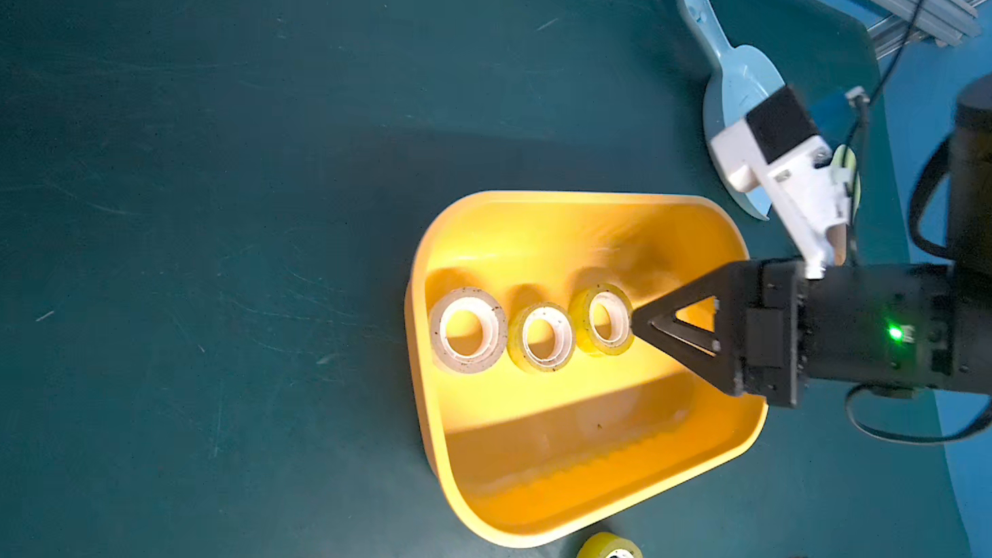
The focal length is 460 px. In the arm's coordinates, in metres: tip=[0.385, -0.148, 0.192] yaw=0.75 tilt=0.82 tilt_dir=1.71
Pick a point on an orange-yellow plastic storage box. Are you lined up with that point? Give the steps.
Orange-yellow plastic storage box: pixel (549, 450)
Where the gripper would land if lowered straight down: (383, 451)
Error right in the picture ≈ 0.102 m
Error up in the picture ≈ -0.006 m
Picture right, in the arm's axes = (cos(yaw), sin(yaw)) = (cos(0.75), sin(0.75)) = (0.732, 0.682)
Picture up, in the arm's axes = (-sin(yaw), cos(yaw)) = (-0.682, 0.732)
Move = error right * picture right + error up * picture up = 0.102 * (0.732, 0.682) + (-0.006) * (-0.682, 0.732) = (0.079, 0.065) m
New position = tip + move = (0.385, -0.148) + (0.079, 0.065) = (0.464, -0.083) m
Length of the move = sqrt(0.079^2 + 0.065^2) = 0.102 m
Lined up (within 0.02 m)? 0.102 >= 0.02, so no
